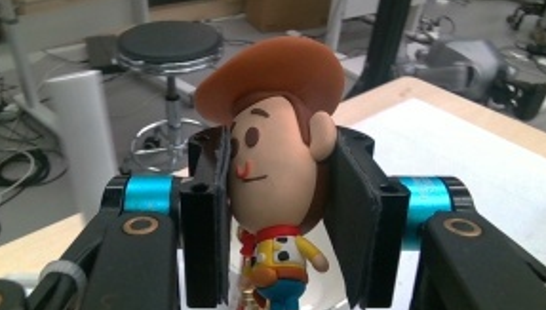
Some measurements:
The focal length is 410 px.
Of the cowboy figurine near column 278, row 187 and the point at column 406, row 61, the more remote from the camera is the point at column 406, row 61.
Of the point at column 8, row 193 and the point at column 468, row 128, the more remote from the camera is the point at column 8, row 193.
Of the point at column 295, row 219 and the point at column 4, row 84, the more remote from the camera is the point at column 4, row 84.
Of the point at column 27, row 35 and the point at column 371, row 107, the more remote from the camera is the point at column 27, row 35.
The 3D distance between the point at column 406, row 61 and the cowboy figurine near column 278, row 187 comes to 92.1in.
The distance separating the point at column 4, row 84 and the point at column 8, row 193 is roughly 33.9in.
